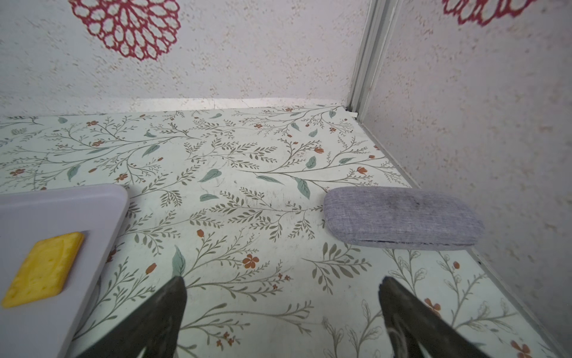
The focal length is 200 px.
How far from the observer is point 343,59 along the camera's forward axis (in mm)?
456

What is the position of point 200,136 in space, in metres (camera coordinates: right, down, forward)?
(-0.146, -0.064, 0.352)

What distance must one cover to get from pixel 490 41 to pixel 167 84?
1.751 ft

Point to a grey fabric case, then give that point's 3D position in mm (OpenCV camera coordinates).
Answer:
[402,217], at (116, 38, 195)

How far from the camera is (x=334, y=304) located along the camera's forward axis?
17.6cm

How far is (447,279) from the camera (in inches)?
7.63

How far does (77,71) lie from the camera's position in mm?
384

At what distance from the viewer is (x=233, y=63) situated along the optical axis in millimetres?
423

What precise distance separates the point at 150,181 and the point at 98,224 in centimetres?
7.1

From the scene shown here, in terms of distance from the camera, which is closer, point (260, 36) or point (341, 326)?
point (341, 326)

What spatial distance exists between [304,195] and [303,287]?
10.8 cm

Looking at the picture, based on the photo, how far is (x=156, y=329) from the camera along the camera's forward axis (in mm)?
77

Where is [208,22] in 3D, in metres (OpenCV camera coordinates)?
(-0.142, -0.268, 0.376)

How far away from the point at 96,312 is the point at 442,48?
1.641 feet

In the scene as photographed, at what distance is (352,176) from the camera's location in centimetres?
29.3

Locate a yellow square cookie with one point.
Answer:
[43,269]

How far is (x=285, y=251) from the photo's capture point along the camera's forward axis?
0.21 meters

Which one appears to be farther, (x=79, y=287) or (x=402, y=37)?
(x=402, y=37)

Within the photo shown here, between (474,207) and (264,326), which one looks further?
(474,207)
